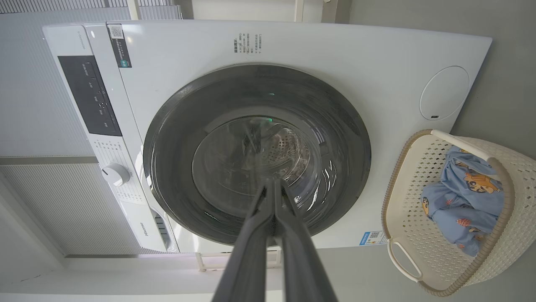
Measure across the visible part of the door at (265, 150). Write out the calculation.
Physical span ≈ 43.7 cm
Edge pixels: (143, 166), (368, 138)
Apparent span = √((368 − 143)² + (166 − 138)²) = 227 px
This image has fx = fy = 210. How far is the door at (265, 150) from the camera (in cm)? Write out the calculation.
Depth = focal length × physical span ÷ apparent span = 210 × 43.7 ÷ 227 = 40.4 cm
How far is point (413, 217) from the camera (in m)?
0.498
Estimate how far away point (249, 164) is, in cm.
51.2
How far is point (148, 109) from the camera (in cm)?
38.9
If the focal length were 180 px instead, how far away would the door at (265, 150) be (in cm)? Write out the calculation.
Depth = focal length × physical span ÷ apparent span = 180 × 43.7 ÷ 227 = 34.7 cm
